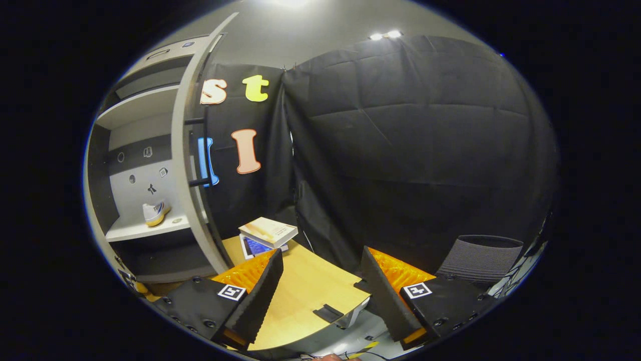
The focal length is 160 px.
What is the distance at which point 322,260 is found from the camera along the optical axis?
0.63 m

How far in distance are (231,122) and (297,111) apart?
1.438 feet

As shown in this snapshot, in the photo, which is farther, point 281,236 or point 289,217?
point 289,217

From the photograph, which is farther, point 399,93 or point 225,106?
point 225,106

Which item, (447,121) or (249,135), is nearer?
(447,121)

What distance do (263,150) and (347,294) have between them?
40.58 inches

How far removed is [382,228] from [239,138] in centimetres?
100.3

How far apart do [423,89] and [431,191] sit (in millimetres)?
497

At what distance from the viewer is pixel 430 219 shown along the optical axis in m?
0.58

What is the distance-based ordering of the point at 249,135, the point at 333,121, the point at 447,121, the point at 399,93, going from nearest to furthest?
the point at 447,121, the point at 399,93, the point at 333,121, the point at 249,135

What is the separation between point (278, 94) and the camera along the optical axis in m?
1.02

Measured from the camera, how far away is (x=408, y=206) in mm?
639

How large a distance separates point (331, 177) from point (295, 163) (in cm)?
34.4

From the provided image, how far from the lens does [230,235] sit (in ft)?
2.70

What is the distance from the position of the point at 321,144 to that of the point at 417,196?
0.59 m

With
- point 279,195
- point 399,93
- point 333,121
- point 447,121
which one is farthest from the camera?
point 279,195

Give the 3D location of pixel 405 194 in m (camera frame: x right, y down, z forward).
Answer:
(0.376, 0.052, 0.636)

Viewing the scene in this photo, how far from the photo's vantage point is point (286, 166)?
108.4cm

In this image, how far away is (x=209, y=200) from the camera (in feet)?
2.35

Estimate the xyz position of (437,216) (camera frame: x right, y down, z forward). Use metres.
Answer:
(0.514, 0.162, 0.553)

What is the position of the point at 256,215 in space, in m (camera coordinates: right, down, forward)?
(-0.436, 0.241, 0.997)

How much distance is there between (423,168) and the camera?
0.56 metres

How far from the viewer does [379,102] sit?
602 mm
